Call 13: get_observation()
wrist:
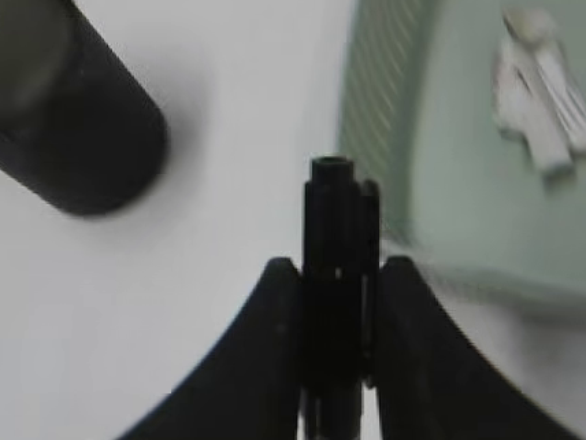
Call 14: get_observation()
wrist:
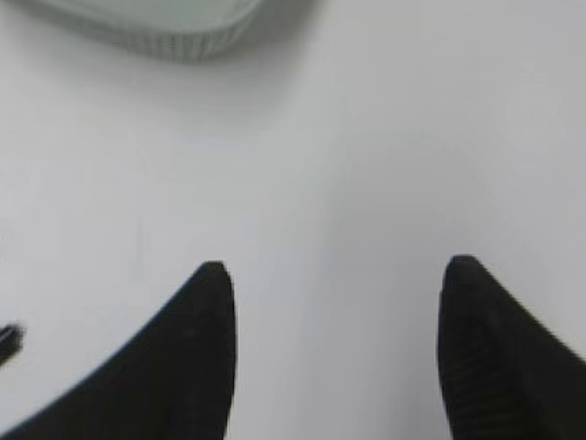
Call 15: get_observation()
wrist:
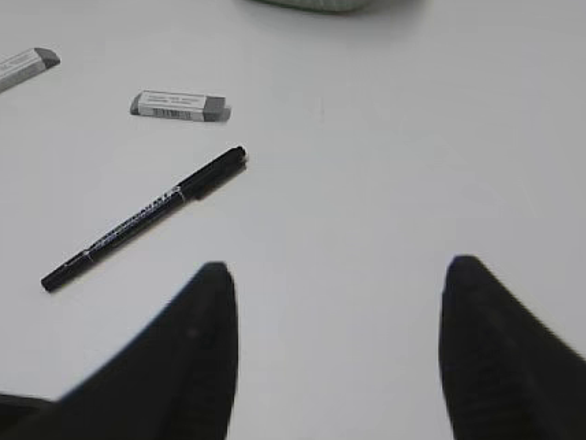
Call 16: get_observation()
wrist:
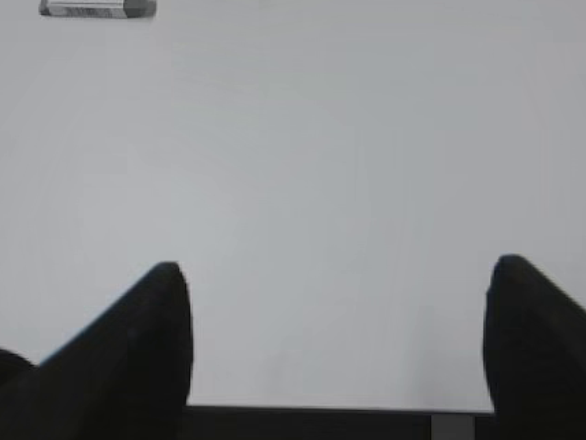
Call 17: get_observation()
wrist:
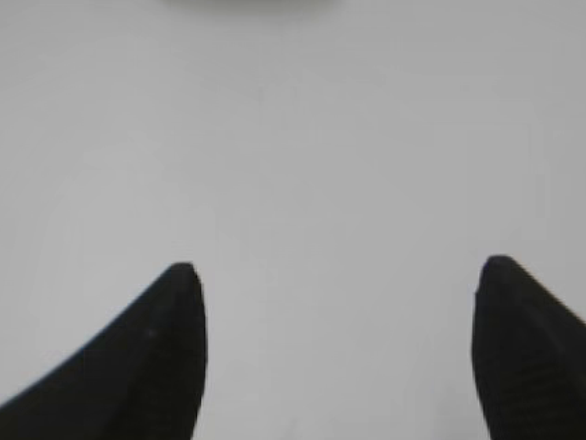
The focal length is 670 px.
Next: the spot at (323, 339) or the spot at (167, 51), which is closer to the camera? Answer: The spot at (323, 339).
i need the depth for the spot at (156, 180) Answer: 409 mm.
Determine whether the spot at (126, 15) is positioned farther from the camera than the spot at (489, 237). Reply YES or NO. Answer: YES.
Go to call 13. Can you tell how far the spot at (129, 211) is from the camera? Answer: 353 mm.
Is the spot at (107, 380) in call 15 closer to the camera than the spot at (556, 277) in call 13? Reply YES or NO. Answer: YES.
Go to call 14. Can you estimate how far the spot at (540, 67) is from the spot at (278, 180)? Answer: 166 mm.
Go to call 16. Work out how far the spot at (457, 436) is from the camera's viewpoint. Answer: 303 mm.
